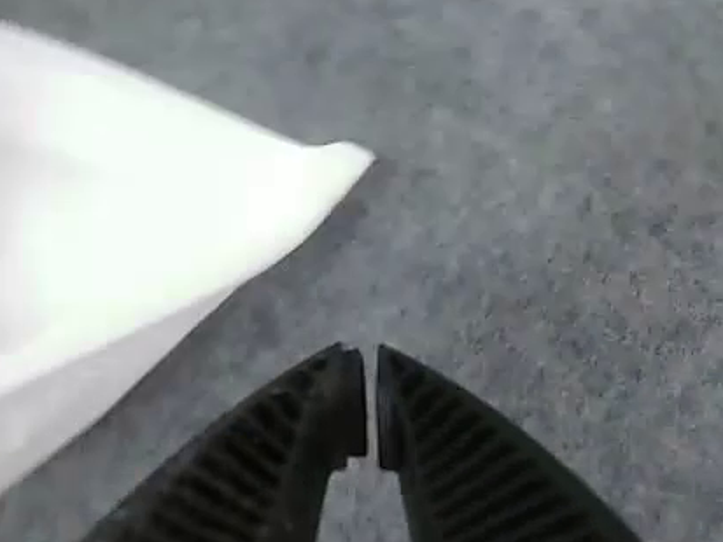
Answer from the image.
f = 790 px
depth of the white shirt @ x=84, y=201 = 17.7 centimeters
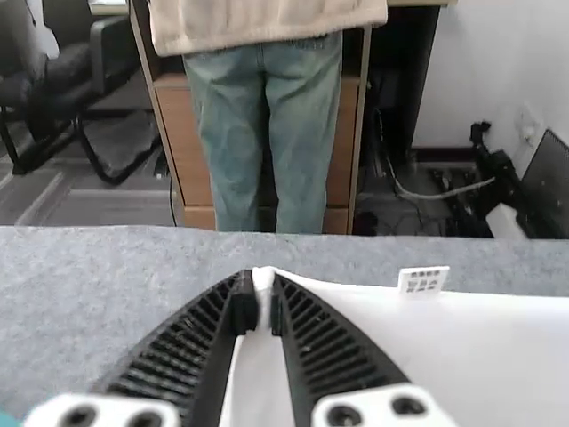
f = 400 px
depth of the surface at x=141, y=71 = 185.1 centimeters
